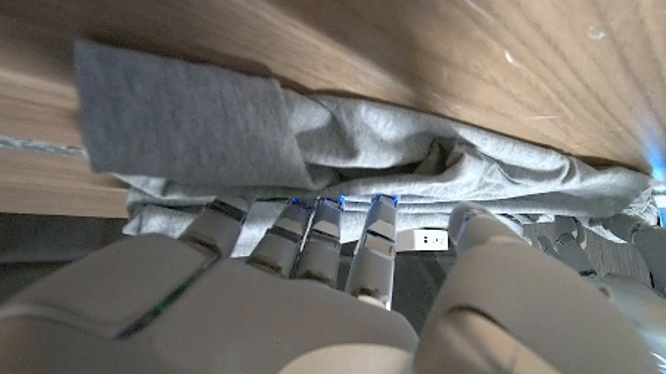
Which is the more faraway one, the spot at pixel (609,77) or the spot at pixel (422,267)?
Answer: spot at pixel (422,267)
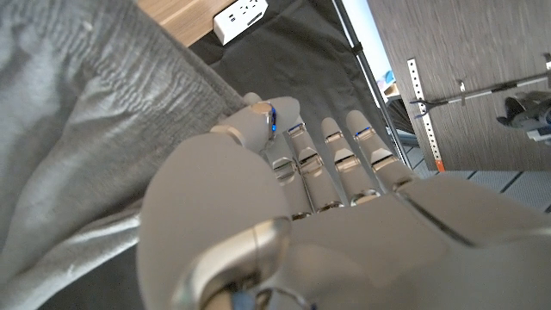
Which is the more faraway one, the power strip at (243,18) or the spot at pixel (267,37)?
Answer: spot at pixel (267,37)
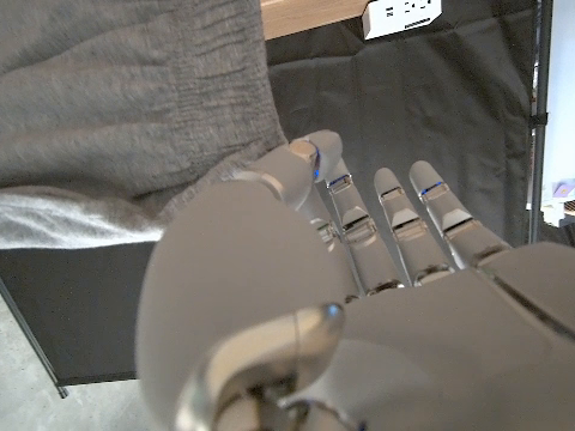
Which is the more faraway one, the spot at pixel (412,356) or the spot at pixel (342,78)?
Answer: spot at pixel (342,78)
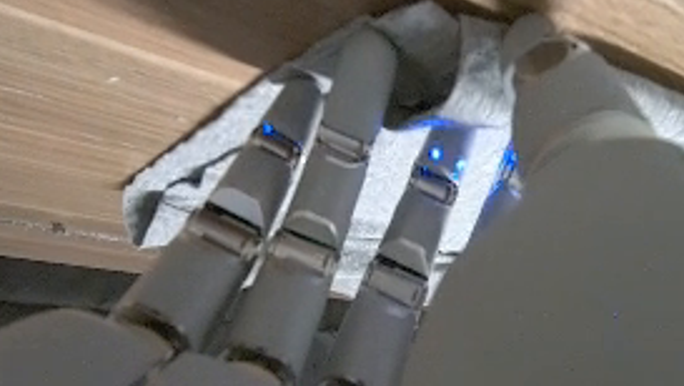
Which is the more faraway one, the spot at pixel (134,209) or the spot at pixel (296,18)?
Answer: spot at pixel (134,209)
